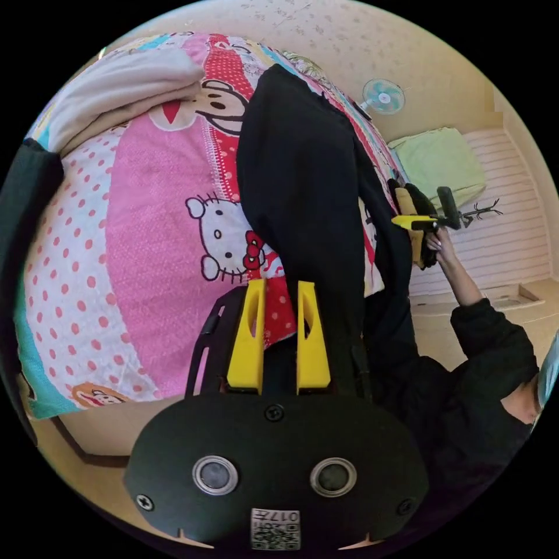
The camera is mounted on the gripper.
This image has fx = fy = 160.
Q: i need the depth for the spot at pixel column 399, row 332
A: Approximately 497 mm
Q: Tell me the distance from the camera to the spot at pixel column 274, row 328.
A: Approximately 167 mm
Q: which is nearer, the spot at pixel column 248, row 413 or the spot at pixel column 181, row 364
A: The spot at pixel column 248, row 413
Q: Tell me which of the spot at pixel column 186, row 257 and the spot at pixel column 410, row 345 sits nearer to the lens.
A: The spot at pixel column 186, row 257
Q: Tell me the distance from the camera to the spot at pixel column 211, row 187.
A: Approximately 138 mm
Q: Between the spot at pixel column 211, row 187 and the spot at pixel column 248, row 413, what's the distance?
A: Approximately 179 mm
